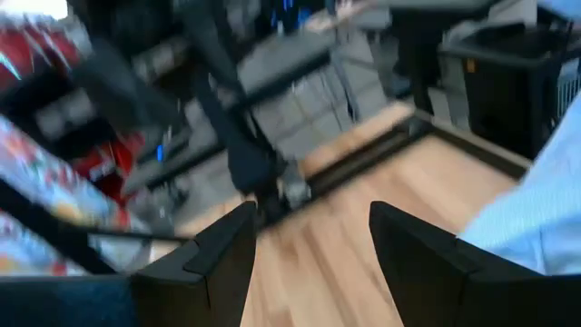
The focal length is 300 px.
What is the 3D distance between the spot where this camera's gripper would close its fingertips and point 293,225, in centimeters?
50.7

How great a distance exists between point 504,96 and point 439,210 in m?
0.797

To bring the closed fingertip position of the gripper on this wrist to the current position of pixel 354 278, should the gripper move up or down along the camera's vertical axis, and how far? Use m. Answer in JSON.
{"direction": "down", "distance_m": 0.158}

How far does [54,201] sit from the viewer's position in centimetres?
200.2

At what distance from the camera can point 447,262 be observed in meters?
0.063

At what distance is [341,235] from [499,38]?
1009mm

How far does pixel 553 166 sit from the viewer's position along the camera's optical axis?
33.9cm

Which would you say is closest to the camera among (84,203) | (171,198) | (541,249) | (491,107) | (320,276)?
(541,249)

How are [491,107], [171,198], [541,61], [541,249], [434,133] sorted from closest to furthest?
1. [541,249]
2. [434,133]
3. [541,61]
4. [491,107]
5. [171,198]

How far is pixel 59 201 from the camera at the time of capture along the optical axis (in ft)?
6.625

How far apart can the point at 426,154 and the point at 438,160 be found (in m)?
0.031

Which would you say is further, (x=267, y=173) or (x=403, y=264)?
(x=267, y=173)

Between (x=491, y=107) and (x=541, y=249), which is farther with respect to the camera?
(x=491, y=107)

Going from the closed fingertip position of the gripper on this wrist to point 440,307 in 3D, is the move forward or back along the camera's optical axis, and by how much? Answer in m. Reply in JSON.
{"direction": "back", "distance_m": 0.043}

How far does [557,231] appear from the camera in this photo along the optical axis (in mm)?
316

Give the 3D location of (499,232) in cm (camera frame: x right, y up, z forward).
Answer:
(26.6, -8.7, 36.3)

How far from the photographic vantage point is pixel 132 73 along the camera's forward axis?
0.188 meters

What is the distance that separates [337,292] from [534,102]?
0.923 meters

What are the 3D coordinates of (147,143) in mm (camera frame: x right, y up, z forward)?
(-510, 71, 1068)

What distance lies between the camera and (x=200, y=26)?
18.8 centimetres

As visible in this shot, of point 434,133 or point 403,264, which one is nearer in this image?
point 403,264

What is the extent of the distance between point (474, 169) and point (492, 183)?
4.5cm

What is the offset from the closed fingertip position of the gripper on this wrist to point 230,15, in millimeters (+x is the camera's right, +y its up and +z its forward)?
(-52, 127, 105)

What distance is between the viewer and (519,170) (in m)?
0.449

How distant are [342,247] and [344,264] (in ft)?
0.116

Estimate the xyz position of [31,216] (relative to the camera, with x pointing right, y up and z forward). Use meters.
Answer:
(-0.431, -0.090, 0.488)

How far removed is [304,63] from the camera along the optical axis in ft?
2.745
